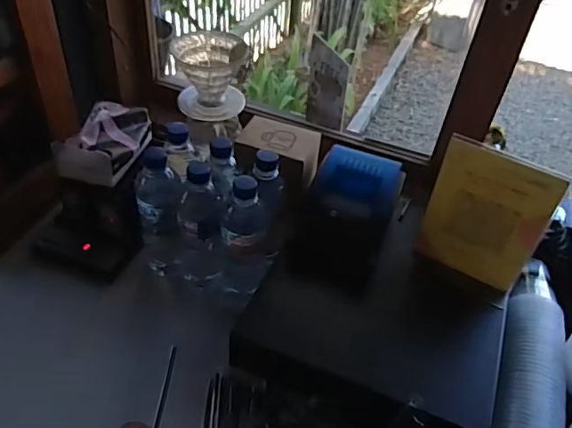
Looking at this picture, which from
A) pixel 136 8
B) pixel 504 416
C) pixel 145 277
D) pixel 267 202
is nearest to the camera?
pixel 504 416

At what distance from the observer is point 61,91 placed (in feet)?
2.869

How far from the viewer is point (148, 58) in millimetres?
1035

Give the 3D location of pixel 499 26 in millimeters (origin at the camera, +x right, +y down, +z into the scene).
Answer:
(309, -272, 755)

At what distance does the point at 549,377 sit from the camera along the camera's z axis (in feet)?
2.186

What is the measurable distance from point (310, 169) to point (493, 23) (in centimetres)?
33.7

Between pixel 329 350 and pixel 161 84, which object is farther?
pixel 161 84

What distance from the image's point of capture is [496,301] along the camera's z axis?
75.4 cm

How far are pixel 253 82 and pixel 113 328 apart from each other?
66.39 inches

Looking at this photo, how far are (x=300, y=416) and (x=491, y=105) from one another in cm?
55.3

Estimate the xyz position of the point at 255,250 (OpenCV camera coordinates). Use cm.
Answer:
(-4.3, 5.3, 75.6)

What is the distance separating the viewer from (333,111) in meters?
1.017

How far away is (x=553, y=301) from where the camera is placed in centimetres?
75.8

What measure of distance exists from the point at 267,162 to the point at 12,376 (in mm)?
490

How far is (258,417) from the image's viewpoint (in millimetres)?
669

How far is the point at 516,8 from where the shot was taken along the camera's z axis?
0.736 meters

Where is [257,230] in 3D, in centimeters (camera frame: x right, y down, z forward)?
(-4.0, 2.3, 74.1)

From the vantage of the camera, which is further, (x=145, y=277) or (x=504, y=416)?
(x=145, y=277)

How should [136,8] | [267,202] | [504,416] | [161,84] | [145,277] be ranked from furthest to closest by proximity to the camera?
[161,84], [136,8], [145,277], [267,202], [504,416]

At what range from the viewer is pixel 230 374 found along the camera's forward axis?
2.332 feet

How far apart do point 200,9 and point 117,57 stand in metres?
1.618

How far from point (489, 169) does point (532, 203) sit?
2.69 inches

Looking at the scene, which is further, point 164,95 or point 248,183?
point 164,95
